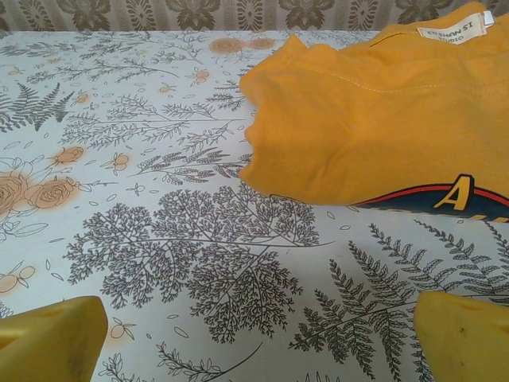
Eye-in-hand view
**Question:** I want to touch the white neck label @ [455, 29]. How should I move, in my own frame?
**Answer:** Right by 134 millimeters, up by 82 millimeters, forward by 162 millimeters

**Question:** How much reach is still needed along the approach axis to get level with the inside-out t-shirt @ [374, 119]?
**Answer:** 107 millimeters

**Question:** Need to align with the inside-out t-shirt @ [374, 119]: what's my horizontal and vertical correction?
**Answer:** Right by 67 millimeters, up by 34 millimeters

